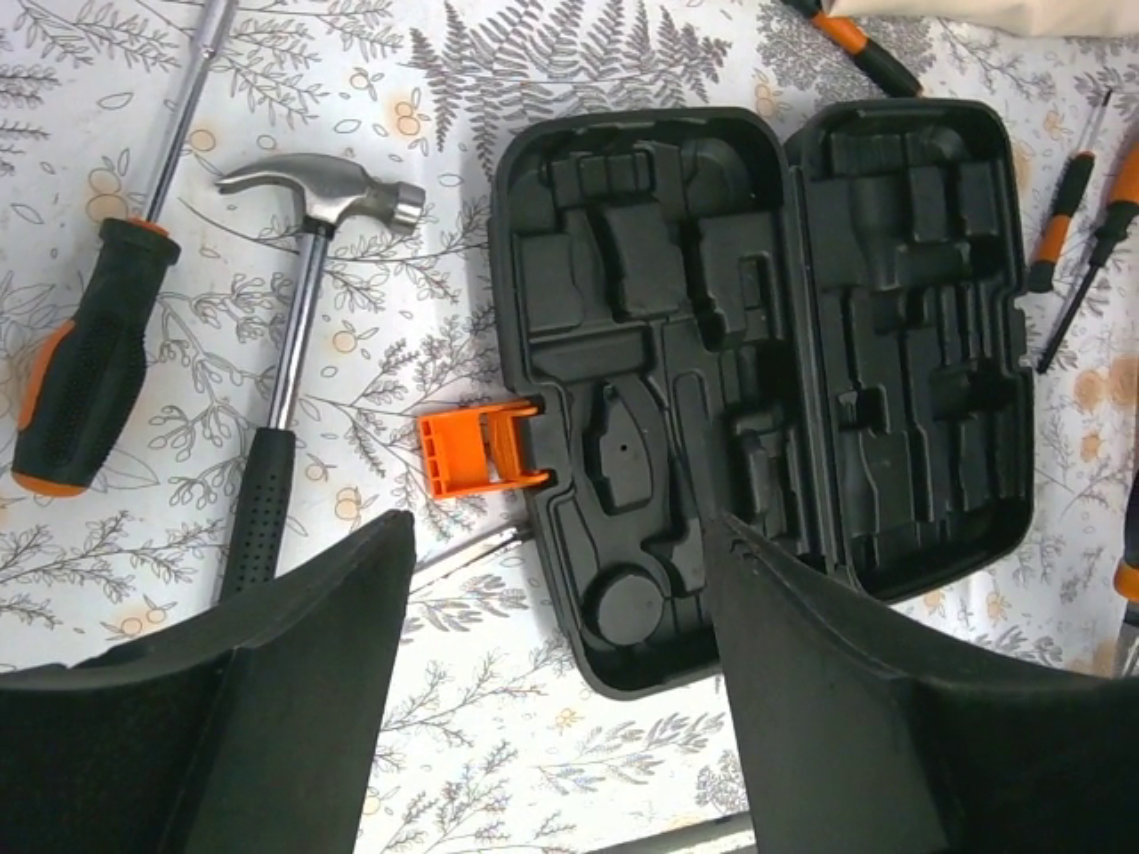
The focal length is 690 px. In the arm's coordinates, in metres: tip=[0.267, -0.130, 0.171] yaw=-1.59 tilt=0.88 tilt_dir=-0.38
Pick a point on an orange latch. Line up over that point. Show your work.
Orange latch: at (479, 454)
Where the gripper would land: (420, 456)
Error right in the picture: about 0.024 m
Error up in the picture: about 0.000 m
Picture right, in the arm's axes = (cos(yaw), sin(yaw)) = (cos(-1.59), sin(-1.59)) = (-0.019, -1.000)
Picture up, in the arm's axes = (-sin(yaw), cos(yaw)) = (1.000, -0.019)
Move = error right * picture right + error up * picture up = 0.024 * (-0.019, -1.000) + 0.000 * (1.000, -0.019) = (0.000, -0.024) m
Target = tip + move = (0.267, -0.130) + (0.000, -0.024) = (0.267, -0.154) m
Length of the move = sqrt(0.000^2 + (-0.024)^2) = 0.024 m
Lined up already (within 0.02 m)? 0.024 >= 0.02, so no
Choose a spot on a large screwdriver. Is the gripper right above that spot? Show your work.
Large screwdriver: at (91, 354)
Where the gripper would land: (420, 456)
Error right in the picture: about -0.112 m
Error up in the picture: about 0.040 m
Picture right, in the arm's axes = (cos(yaw), sin(yaw)) = (cos(-1.59), sin(-1.59)) = (-0.019, -1.000)
Picture up, in the arm's axes = (-sin(yaw), cos(yaw)) = (1.000, -0.019)
Move = error right * picture right + error up * picture up = -0.112 * (-0.019, -1.000) + 0.040 * (1.000, -0.019) = (0.042, 0.111) m
Target = tip + move = (0.267, -0.130) + (0.042, 0.111) = (0.309, -0.019) m
Length of the move = sqrt(0.042^2 + 0.111^2) = 0.119 m
Lined up (within 0.02 m)? 0.119 >= 0.02, so no
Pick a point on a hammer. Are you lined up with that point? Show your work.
Hammer: at (339, 187)
Where the gripper would land: (420, 456)
Error right in the picture: about -0.032 m
Error up in the picture: about 0.104 m
Picture right, in the arm's axes = (cos(yaw), sin(yaw)) = (cos(-1.59), sin(-1.59)) = (-0.019, -1.000)
Picture up, in the arm's axes = (-sin(yaw), cos(yaw)) = (1.000, -0.019)
Move = error right * picture right + error up * picture up = -0.032 * (-0.019, -1.000) + 0.104 * (1.000, -0.019) = (0.105, 0.030) m
Target = tip + move = (0.267, -0.130) + (0.105, 0.030) = (0.372, -0.100) m
Length of the move = sqrt(0.105^2 + 0.030^2) = 0.109 m
Lined up (within 0.02 m)? 0.109 >= 0.02, so no
